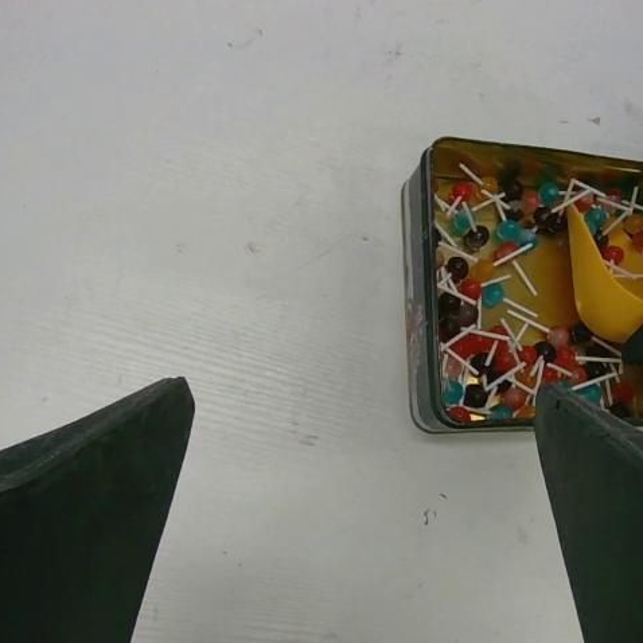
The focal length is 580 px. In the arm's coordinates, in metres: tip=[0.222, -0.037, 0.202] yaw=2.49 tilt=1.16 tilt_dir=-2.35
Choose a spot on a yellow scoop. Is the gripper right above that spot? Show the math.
Yellow scoop: at (616, 312)
Where the gripper would land: (281, 441)
Error right in the picture: about 0.194 m
Error up in the picture: about 0.079 m
Picture right, in the arm's axes = (cos(yaw), sin(yaw)) = (cos(2.49), sin(2.49)) = (-0.795, 0.606)
Picture up, in the arm's axes = (-sin(yaw), cos(yaw)) = (-0.606, -0.795)
Move = error right * picture right + error up * picture up = 0.194 * (-0.795, 0.606) + 0.079 * (-0.606, -0.795) = (-0.202, 0.055) m
Target = tip + move = (0.222, -0.037) + (-0.202, 0.055) = (0.020, 0.018) m
Length of the move = sqrt((-0.202)^2 + 0.055^2) = 0.209 m
Lined up (within 0.02 m)? 0.209 >= 0.02, so no
